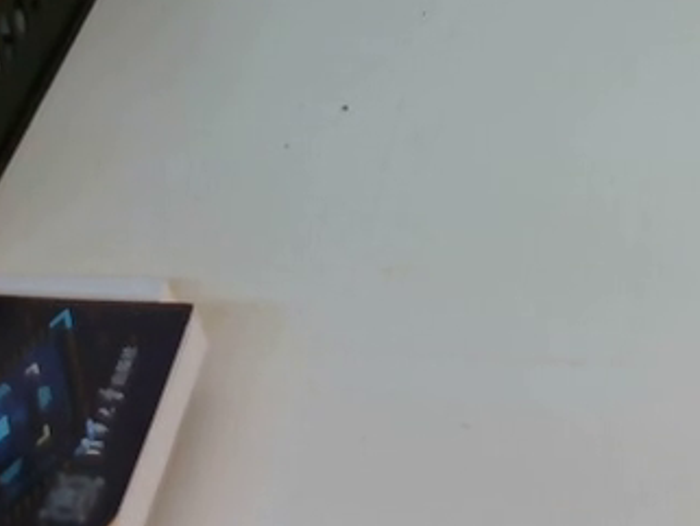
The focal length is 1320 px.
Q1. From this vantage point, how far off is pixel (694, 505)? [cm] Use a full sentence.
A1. From the viewpoint of this photo, pixel (694, 505) is 35.8 cm away.

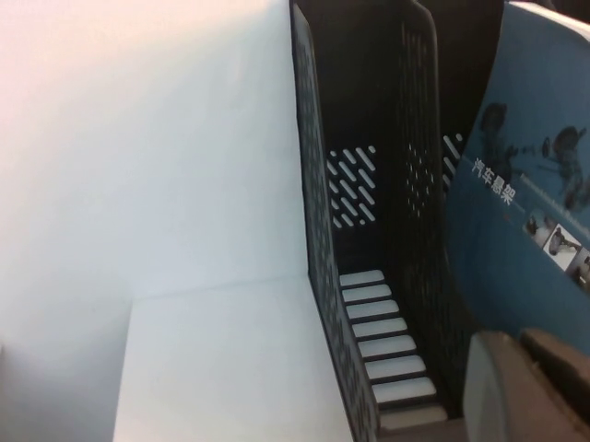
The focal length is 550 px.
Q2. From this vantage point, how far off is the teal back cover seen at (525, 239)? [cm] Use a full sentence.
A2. From the viewpoint of this photo, the teal back cover seen at (525, 239) is 38.7 cm away.

